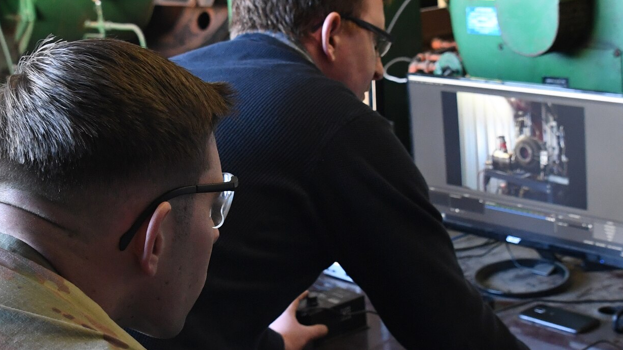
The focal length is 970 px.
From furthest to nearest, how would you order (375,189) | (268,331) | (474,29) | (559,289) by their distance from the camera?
(474,29) > (559,289) > (268,331) > (375,189)

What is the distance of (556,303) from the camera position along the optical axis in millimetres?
1948

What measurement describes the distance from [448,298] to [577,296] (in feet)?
2.50

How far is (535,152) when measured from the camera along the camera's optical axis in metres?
1.98

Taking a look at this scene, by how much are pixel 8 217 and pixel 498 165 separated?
1361 mm

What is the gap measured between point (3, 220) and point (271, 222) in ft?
1.67

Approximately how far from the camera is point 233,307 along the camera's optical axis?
1339mm

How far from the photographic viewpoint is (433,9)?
2851 mm

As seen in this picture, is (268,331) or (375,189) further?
(268,331)

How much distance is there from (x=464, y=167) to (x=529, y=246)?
22 centimetres

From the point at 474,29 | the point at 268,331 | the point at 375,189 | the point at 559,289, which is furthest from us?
the point at 474,29

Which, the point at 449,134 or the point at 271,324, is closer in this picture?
the point at 271,324

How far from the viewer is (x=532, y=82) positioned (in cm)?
231

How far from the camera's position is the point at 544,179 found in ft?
6.51

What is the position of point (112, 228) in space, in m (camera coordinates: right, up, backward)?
(-0.18, -0.05, -0.88)

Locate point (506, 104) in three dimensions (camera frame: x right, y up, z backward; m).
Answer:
(0.40, 0.15, -2.01)

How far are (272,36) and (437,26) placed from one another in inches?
55.5

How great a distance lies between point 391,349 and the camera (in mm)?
1807

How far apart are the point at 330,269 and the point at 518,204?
0.42 m

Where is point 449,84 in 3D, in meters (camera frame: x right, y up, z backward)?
(0.30, 0.20, -2.11)

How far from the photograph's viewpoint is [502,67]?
2.38m

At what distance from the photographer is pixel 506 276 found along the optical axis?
6.95 ft

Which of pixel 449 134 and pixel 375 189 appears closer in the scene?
pixel 375 189
